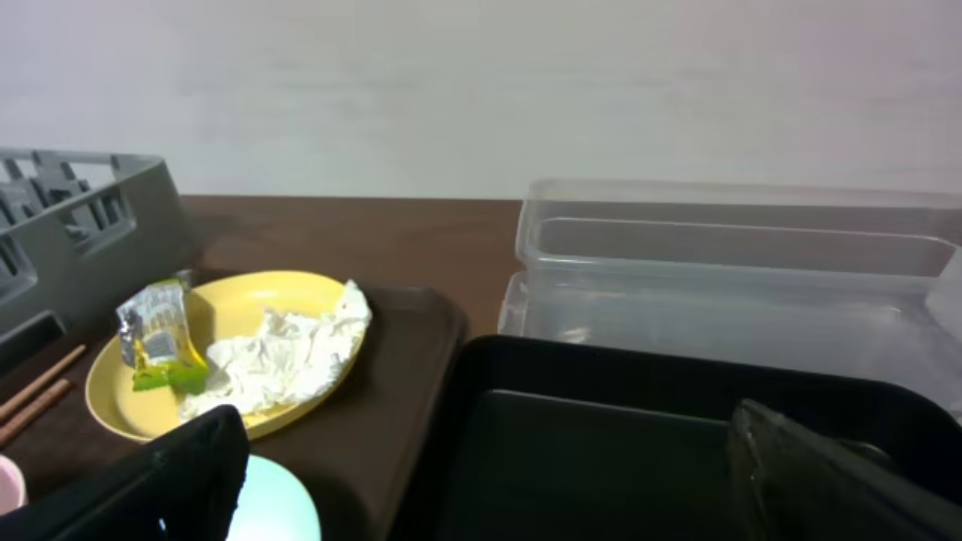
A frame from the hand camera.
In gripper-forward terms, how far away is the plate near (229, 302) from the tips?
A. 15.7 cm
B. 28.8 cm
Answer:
B.
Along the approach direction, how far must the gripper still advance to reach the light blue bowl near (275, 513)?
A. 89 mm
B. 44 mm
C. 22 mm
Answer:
A.
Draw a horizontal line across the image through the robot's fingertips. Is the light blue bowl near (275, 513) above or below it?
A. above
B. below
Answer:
B.
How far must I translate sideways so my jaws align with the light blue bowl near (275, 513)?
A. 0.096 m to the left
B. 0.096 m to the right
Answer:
A.
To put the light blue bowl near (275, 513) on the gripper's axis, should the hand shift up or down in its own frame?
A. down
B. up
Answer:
A.
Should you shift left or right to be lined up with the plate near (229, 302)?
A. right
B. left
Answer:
B.
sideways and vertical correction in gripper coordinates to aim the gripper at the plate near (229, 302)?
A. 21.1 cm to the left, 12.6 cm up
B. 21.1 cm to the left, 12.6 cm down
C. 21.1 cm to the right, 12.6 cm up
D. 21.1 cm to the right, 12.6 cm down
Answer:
B.
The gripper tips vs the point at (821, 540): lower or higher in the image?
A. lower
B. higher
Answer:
B.
